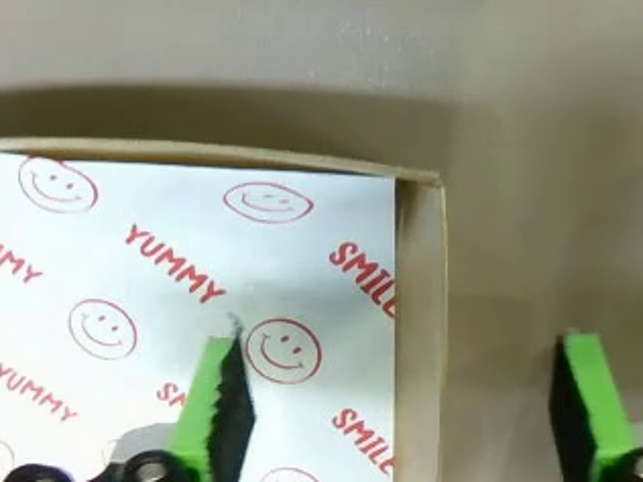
Say whether the point at 367,127 sits closer to the lens than the point at 438,456 does. Reply YES or NO.
YES.
What's the distance to the point at 320,118 from the camera position (inches)? Leave out the unit.
5.9
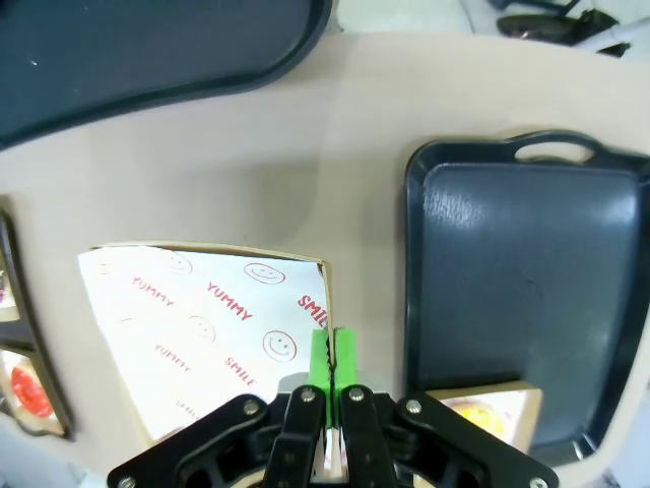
Say whether the point at 510,199 sits closer to the lens than the point at 177,268 does. Reply YES or NO.
NO.
What's the distance to the point at 75,54 from the camera position (inches)? Leave out the unit.
11.6
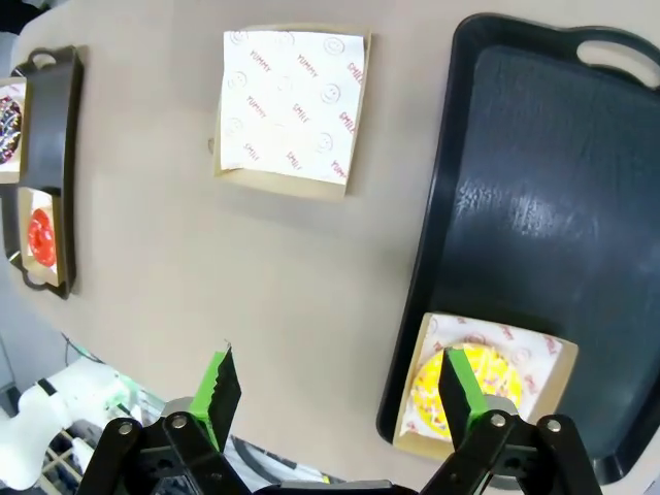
Say whether the point at 70,479 sits closer to the lens than the point at 260,332 does. Reply YES or NO.
NO.
What's the distance to the point at 57,309 from the camera position (inches)? Leave out the unit.
21.2
